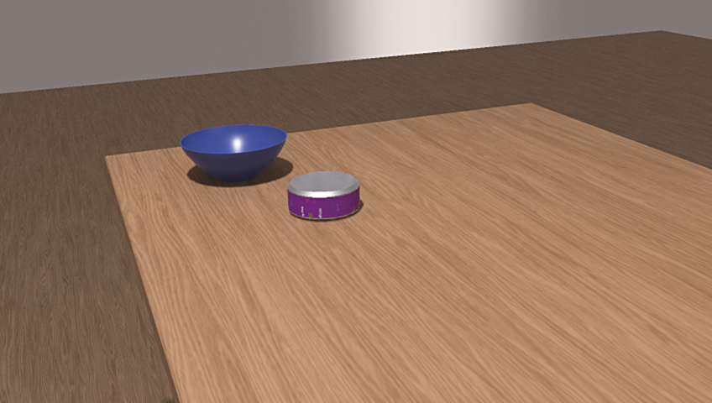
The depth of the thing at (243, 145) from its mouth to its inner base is 47 mm.
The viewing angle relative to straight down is 70°.
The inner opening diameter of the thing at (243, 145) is 138 mm.
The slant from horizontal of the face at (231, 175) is 44°.
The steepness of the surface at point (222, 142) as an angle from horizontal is 53°.
